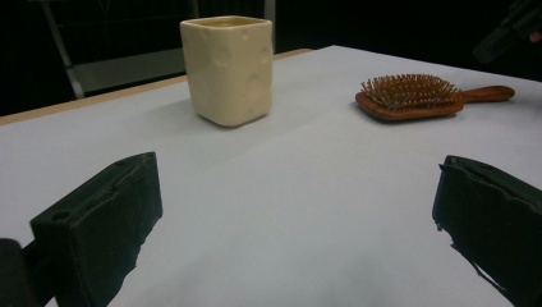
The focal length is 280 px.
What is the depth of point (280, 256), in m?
0.180
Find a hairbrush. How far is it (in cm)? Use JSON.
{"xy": [399, 97], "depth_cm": 34.5}
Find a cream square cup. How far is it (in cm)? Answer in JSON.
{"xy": [226, 41], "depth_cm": 27.2}
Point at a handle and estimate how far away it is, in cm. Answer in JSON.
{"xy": [497, 92], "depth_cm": 39.6}
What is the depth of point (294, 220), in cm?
20.7
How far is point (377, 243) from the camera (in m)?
0.189
